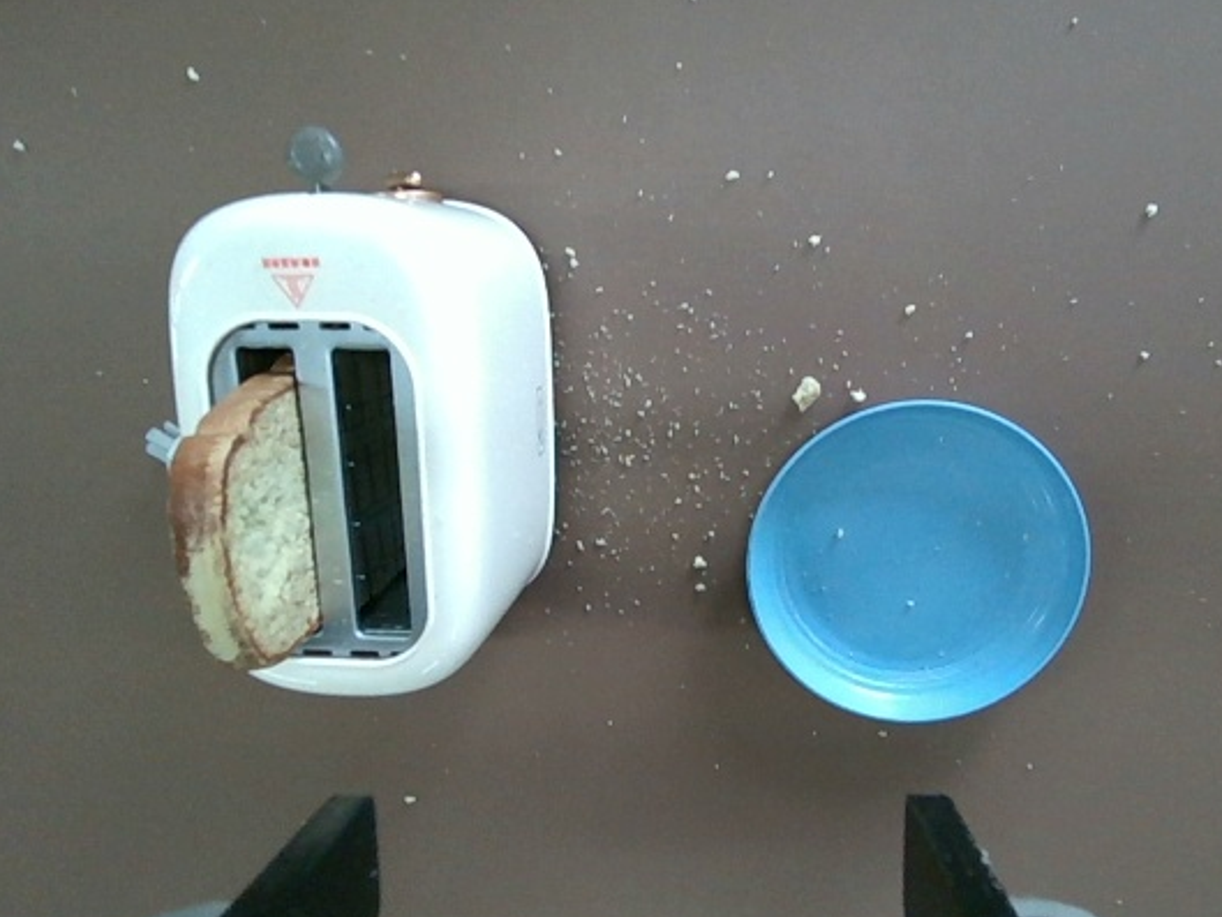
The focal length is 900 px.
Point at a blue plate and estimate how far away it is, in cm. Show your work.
Position in the image: (920, 562)
Opposite edges: (747, 561), (1091, 561)
Size in the image = 1091 - 747 = 344 px
Real size ~ 19.8 cm
Depth = focal length * real size / size in the image = 900 * 19.8 / 344 = 51.8 cm
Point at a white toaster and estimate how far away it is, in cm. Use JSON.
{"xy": [474, 423], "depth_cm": 38.3}
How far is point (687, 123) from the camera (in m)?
0.488
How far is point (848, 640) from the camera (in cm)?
55.1
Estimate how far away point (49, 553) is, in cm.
56.5
